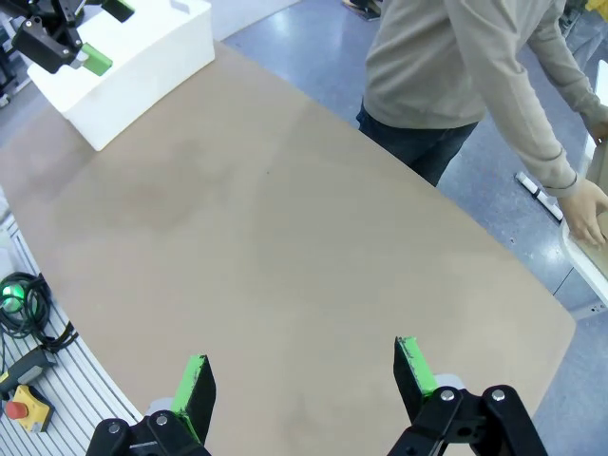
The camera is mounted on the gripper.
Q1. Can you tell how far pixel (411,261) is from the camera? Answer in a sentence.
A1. It's about 52.4 centimeters away.

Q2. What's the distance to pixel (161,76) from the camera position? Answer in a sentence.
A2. Pixel (161,76) sits about 58.8 centimeters away.

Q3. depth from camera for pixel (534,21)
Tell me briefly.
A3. About 39.2 centimeters.

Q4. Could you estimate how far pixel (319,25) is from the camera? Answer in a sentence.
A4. It's about 219.2 centimeters away.

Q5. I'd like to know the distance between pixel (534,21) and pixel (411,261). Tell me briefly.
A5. Looks like 45.9 centimeters.

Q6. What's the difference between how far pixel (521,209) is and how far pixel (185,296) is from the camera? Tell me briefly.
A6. By about 107.3 centimeters.

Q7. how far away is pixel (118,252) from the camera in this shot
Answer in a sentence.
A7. It's roughly 51.5 centimeters from the lens.

